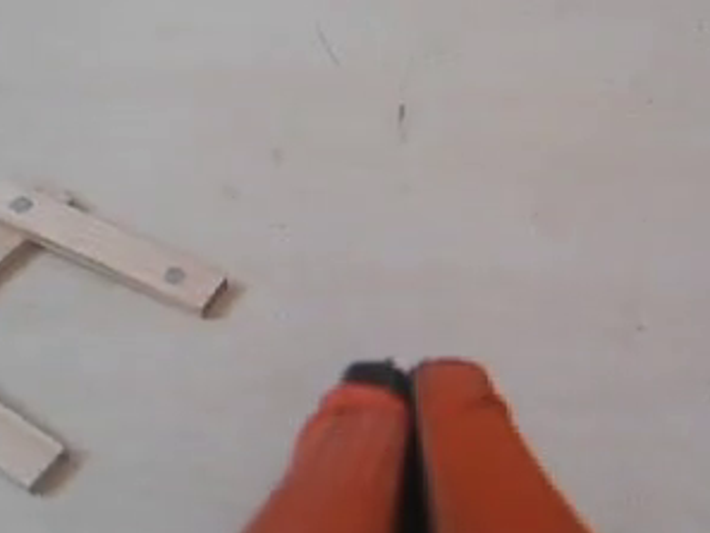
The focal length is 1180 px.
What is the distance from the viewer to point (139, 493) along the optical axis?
418 millimetres

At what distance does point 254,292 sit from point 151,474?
81 mm

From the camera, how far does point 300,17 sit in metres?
0.566

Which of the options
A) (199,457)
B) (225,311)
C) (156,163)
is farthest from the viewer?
(156,163)

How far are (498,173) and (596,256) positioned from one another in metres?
0.059

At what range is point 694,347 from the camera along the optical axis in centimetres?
43.0

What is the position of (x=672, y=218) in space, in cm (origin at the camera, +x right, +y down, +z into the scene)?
(12.7, -1.9, 46.7)

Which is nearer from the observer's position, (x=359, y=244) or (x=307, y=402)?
(x=307, y=402)

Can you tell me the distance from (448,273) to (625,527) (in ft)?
0.391

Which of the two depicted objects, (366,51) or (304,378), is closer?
(304,378)

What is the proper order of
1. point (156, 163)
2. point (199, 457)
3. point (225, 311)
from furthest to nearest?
point (156, 163) > point (225, 311) > point (199, 457)

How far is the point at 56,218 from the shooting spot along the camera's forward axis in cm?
48.8

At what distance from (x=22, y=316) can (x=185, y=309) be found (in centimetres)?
6.3

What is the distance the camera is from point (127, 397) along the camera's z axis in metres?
0.442

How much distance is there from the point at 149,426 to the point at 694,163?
241mm

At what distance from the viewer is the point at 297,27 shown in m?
0.562

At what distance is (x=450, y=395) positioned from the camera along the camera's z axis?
111 millimetres

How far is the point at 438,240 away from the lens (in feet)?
1.550

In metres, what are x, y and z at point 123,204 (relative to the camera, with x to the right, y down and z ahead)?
(-0.097, -0.026, 0.501)

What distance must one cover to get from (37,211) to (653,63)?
0.904 ft

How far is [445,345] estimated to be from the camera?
441 millimetres

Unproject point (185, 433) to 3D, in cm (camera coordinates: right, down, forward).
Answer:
(-6.0, 5.8, 43.1)

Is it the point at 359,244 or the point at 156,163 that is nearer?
the point at 359,244
